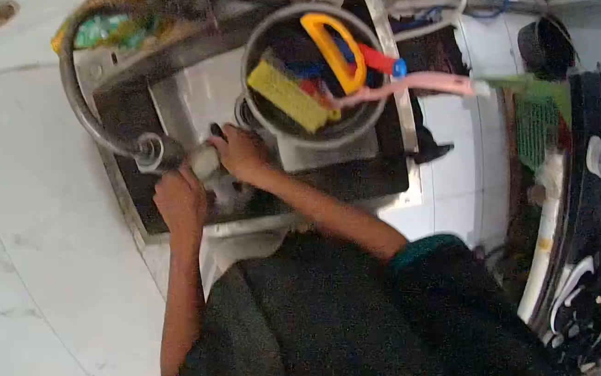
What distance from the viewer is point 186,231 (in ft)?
1.243

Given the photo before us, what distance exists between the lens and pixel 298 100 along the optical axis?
38.7cm

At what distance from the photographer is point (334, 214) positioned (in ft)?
1.154

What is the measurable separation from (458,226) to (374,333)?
122.5 centimetres

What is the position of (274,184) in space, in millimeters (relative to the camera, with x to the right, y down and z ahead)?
(-37, -5, 400)

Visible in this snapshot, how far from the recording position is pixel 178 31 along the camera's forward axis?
40.1cm

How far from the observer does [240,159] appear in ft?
1.388

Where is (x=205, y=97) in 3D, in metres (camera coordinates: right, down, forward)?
(-0.221, -0.223, 0.637)

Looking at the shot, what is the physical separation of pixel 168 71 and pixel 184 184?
0.413 meters

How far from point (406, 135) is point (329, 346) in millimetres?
331

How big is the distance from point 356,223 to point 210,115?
47.9 cm

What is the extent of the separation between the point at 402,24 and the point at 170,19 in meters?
1.003

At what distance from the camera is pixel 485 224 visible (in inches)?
47.15

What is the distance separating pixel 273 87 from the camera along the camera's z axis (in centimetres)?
37.2

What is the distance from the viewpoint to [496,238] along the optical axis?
3.855ft

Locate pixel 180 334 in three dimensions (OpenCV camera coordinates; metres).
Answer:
(-0.161, 0.206, 0.333)

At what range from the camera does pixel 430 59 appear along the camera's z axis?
982mm
